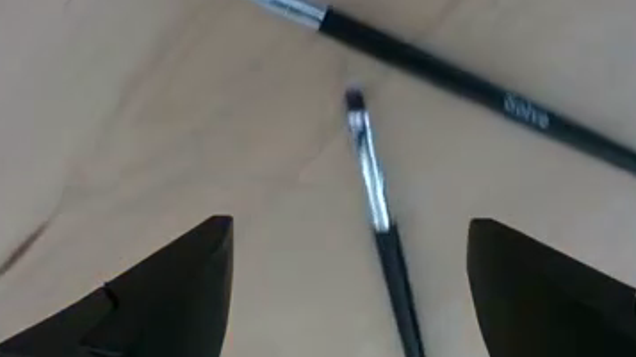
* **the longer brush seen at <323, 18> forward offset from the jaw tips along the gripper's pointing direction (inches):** 1.5
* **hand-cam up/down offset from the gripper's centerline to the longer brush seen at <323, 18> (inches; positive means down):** -1.4
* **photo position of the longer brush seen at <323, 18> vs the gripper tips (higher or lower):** higher
